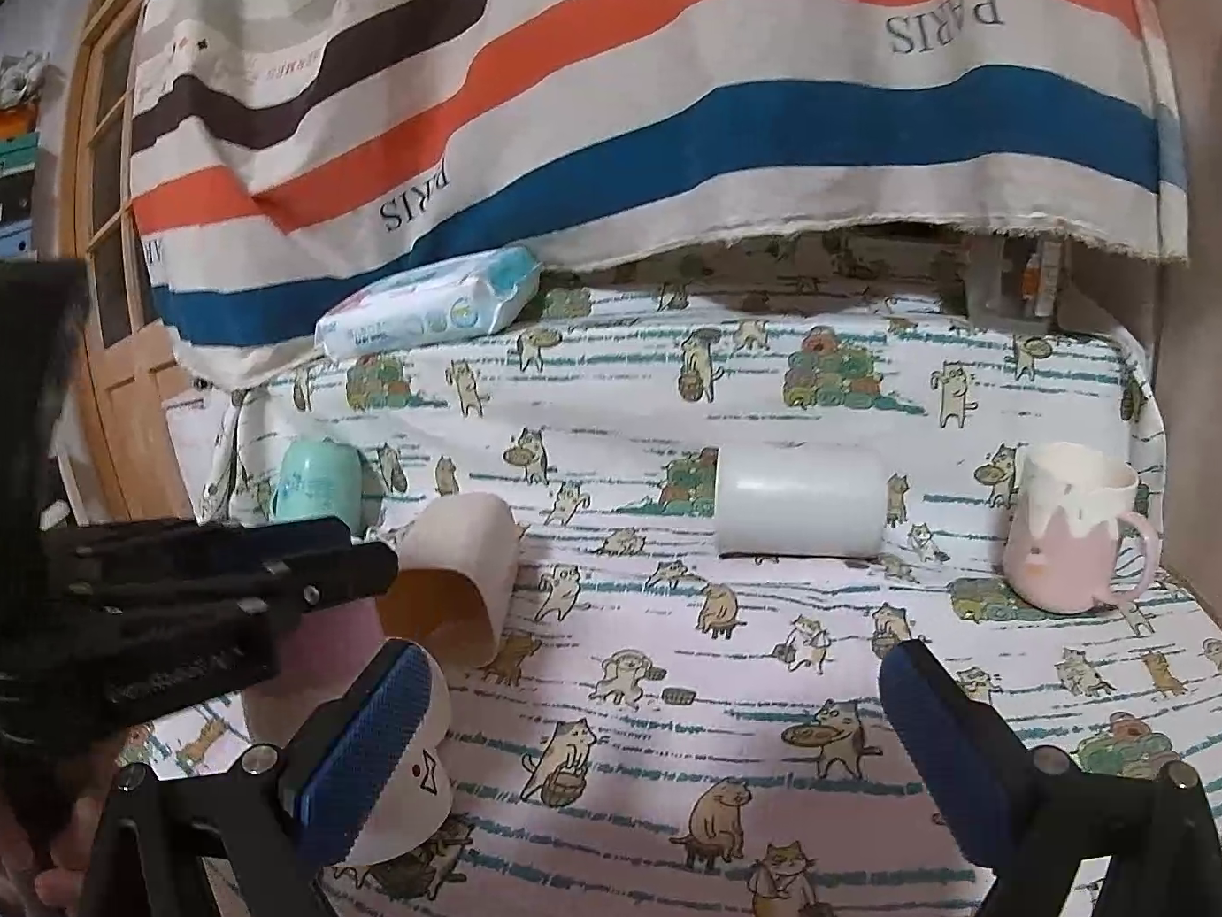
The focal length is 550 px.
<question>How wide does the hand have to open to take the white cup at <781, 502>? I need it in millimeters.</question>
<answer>Probably around 70 mm.</answer>
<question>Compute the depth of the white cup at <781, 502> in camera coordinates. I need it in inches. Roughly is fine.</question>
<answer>About 13 in from the camera.</answer>
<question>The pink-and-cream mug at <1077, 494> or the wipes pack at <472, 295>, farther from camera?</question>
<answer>Probably the wipes pack.</answer>
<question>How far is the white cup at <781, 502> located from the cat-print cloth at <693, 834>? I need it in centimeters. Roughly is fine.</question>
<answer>It's about 21 cm.</answer>
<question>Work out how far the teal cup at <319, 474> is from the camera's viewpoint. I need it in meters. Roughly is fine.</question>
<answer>It's 0.42 m away.</answer>
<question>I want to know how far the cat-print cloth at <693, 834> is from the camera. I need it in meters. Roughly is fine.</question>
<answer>0.18 m, roughly.</answer>
